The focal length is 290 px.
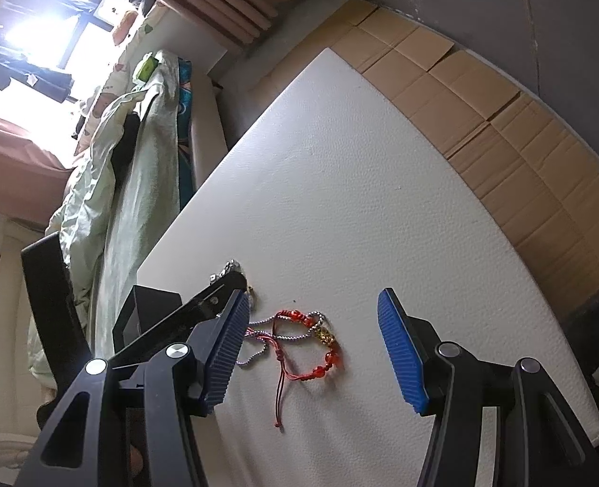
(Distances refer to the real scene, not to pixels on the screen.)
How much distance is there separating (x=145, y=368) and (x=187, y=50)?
1.80 m

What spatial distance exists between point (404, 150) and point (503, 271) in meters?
0.10

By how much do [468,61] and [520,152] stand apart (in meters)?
0.31

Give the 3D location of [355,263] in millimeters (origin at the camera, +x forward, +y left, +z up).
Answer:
(178, -35, -12)

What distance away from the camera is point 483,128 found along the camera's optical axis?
0.53m

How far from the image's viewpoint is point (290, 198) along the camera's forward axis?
23.1 centimetres

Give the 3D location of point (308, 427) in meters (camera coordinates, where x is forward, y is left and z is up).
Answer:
(0.170, -0.005, -0.126)

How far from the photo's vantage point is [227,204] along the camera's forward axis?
11.53 inches

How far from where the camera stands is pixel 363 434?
0.14 meters

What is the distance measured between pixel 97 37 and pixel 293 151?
2.75 meters

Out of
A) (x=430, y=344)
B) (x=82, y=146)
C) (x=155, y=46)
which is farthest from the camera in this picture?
(x=82, y=146)

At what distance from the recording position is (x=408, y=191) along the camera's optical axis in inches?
6.37

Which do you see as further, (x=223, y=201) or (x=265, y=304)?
(x=223, y=201)

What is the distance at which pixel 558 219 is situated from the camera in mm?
392

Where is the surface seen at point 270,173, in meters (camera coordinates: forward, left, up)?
(0.256, 0.027, 0.063)

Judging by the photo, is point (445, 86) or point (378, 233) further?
point (445, 86)

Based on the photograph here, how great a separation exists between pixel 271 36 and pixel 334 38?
553mm

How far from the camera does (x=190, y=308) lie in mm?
146

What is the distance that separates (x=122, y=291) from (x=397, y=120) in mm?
529

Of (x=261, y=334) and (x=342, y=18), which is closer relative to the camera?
(x=261, y=334)

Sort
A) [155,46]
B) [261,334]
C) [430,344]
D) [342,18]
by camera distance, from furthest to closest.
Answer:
[155,46] > [342,18] > [261,334] > [430,344]

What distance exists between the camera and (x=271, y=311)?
219mm

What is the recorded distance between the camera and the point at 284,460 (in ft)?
0.57
